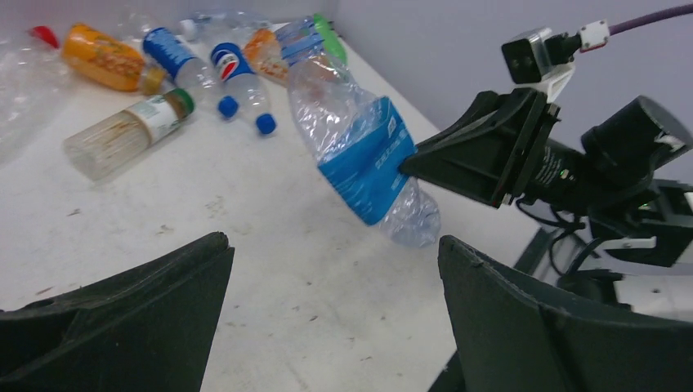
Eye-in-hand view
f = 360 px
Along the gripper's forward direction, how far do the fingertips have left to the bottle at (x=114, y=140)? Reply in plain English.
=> The remaining forward travel before the fingers are even with the bottle at (x=114, y=140) is 231 millimeters.
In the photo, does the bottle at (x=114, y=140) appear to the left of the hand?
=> Yep
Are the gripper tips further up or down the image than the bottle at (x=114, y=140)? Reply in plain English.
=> The gripper tips are further down in the image.
